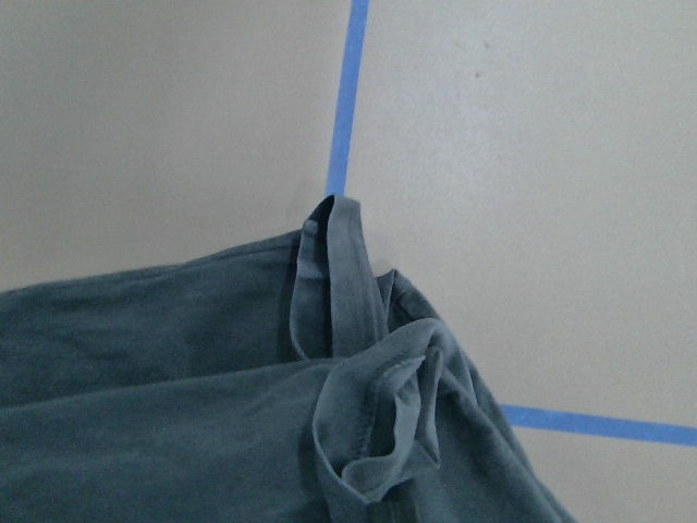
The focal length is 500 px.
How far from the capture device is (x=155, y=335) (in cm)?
22.5

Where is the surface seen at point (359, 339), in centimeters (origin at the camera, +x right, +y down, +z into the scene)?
(0.5, 3.6, 23.0)

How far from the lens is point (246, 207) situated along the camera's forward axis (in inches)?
10.15

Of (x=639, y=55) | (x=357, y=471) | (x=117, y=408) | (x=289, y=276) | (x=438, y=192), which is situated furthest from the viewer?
(x=639, y=55)

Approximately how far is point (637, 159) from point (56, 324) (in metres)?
0.325

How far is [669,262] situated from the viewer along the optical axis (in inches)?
11.38

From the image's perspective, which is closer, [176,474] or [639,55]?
[176,474]

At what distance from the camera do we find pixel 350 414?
0.198 metres

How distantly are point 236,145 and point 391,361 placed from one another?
0.140 m

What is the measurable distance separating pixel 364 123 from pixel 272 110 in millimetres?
50

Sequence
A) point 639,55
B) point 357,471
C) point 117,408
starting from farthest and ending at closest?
point 639,55, point 117,408, point 357,471

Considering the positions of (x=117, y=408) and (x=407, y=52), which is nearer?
(x=117, y=408)

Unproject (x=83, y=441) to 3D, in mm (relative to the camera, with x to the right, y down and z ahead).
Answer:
(-110, 75, 207)

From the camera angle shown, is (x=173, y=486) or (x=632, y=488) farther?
(x=632, y=488)

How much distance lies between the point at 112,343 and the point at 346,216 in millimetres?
120

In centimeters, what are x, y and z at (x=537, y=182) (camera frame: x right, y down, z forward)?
(10.7, -4.4, 28.6)

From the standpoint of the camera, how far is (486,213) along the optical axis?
27.8 centimetres

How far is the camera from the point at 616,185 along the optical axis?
0.965 ft

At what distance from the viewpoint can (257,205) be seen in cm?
25.9

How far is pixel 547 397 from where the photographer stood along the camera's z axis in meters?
0.262

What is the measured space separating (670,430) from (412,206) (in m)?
0.183

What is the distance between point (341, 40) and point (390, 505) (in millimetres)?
238

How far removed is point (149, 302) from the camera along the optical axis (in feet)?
0.755
